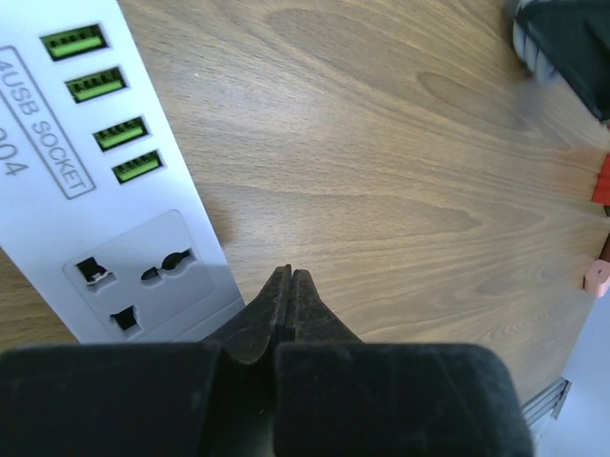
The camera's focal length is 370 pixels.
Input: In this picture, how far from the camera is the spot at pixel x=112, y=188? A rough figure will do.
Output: About 9 cm.
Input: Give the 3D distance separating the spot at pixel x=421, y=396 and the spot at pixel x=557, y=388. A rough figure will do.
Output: About 91 cm.
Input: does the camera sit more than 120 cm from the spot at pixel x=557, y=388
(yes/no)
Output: No.
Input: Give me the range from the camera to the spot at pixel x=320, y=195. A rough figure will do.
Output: About 18 cm.
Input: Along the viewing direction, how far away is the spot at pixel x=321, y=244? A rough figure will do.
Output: About 19 cm.
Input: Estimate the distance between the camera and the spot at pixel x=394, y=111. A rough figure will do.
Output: About 19 cm.
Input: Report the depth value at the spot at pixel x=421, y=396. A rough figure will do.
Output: About 3 cm.
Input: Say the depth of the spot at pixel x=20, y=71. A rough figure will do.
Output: About 8 cm.
